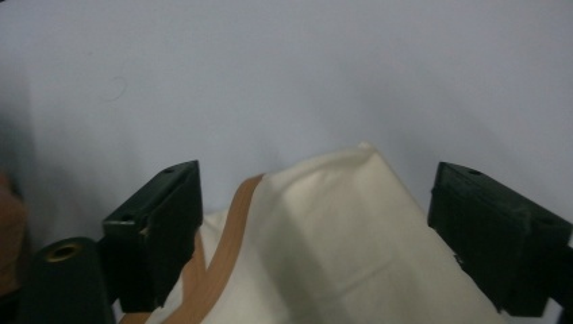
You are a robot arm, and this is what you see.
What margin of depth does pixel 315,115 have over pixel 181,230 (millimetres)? 93 mm.
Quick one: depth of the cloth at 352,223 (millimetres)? 143 mm.
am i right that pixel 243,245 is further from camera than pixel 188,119 Nope.
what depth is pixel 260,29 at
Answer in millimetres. 213 mm.
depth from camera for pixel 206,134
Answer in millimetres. 178 mm.
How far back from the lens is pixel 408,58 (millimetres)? 185 mm.
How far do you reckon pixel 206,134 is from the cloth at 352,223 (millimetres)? 100 mm.
